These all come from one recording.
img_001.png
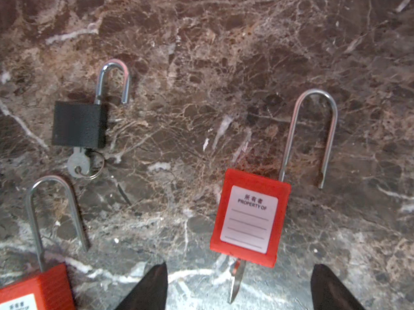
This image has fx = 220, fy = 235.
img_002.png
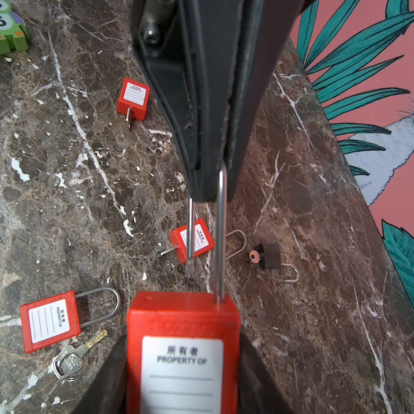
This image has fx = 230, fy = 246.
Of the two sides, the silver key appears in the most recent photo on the left.
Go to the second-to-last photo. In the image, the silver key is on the left.
